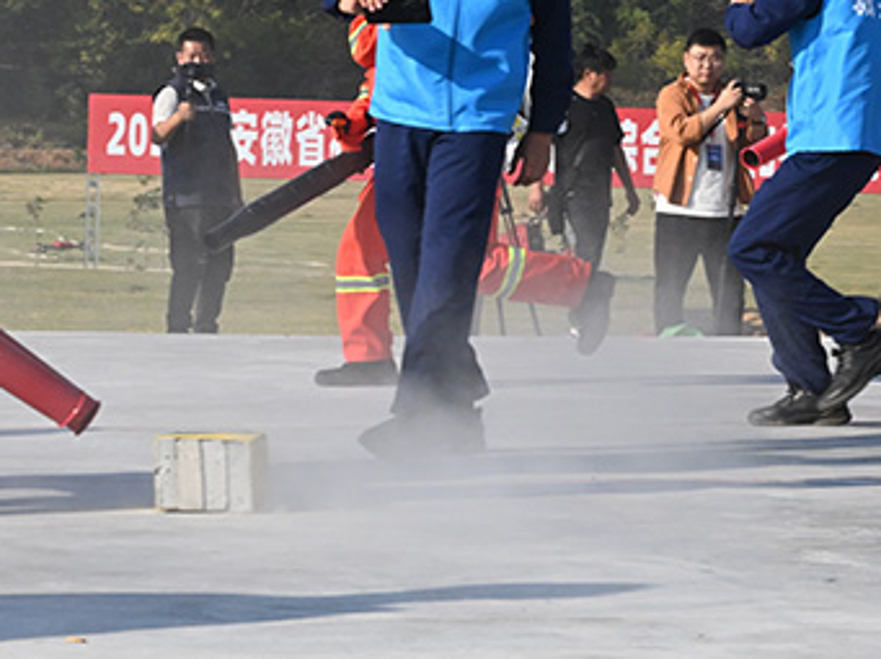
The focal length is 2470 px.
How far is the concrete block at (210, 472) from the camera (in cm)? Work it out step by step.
Opposite edges: (154, 472), (266, 472)
Actual span ≈ 33.0 cm
Apparent span = 266 − 154 = 112 px
Distance = focal length × actual span ÷ apparent span = 2470 × 33.0 ÷ 112 = 727.8 cm
